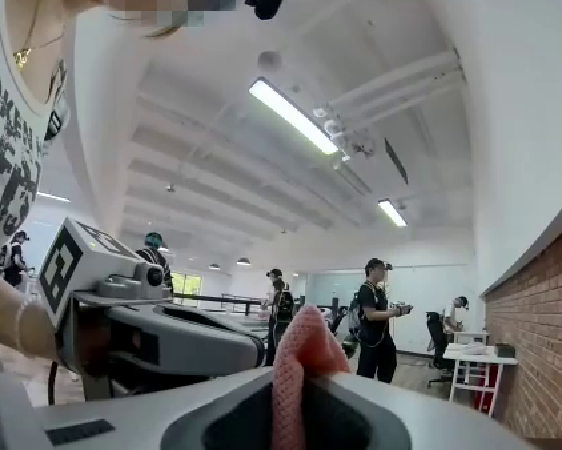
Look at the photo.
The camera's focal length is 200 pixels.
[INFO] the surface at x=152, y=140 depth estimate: 3.1 metres.
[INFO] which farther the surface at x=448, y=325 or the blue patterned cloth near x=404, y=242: No blue patterned cloth in view.
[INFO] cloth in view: Yes.
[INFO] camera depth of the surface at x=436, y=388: 1.8 metres.
